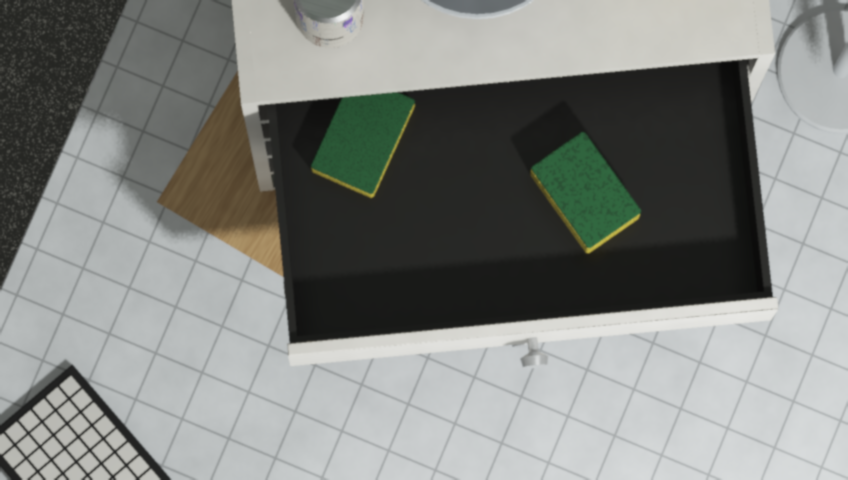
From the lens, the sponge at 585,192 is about 3.77 meters away.
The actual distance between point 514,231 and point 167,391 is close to 0.56 meters.
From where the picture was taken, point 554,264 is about 3.80 meters away.
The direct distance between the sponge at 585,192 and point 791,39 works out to 0.55 meters.
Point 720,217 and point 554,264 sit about 0.17 meters from each other.
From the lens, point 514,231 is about 3.80 meters away.
